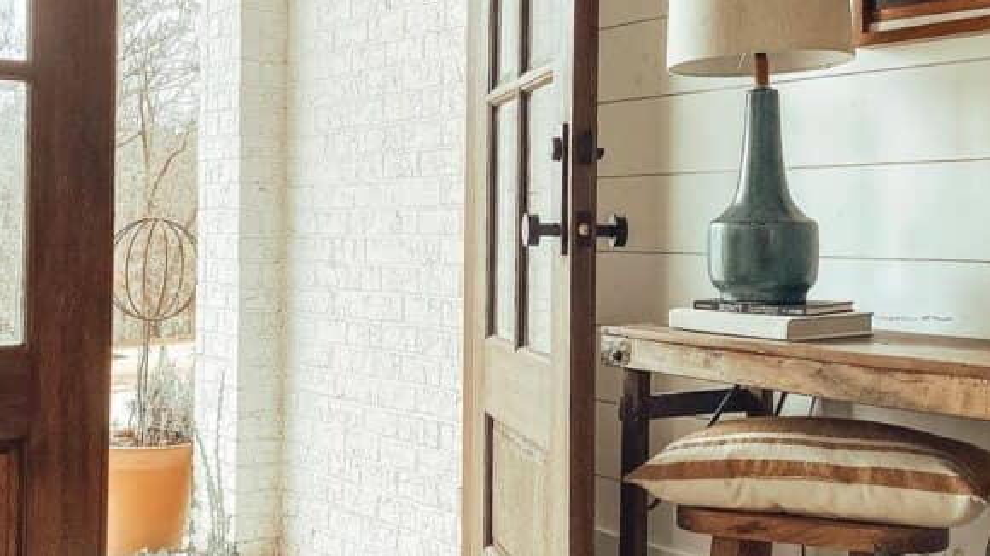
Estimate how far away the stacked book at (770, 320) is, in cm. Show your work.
Opposite edges: (667, 320), (872, 320)
Physical size ≈ 32.2 cm
Size in the image = 872 − 667 = 205 px
Focal length ≈ 1470 px
Depth = focal length × physical size ÷ size in the image = 1470 × 32.2 ÷ 205 = 230.9 cm
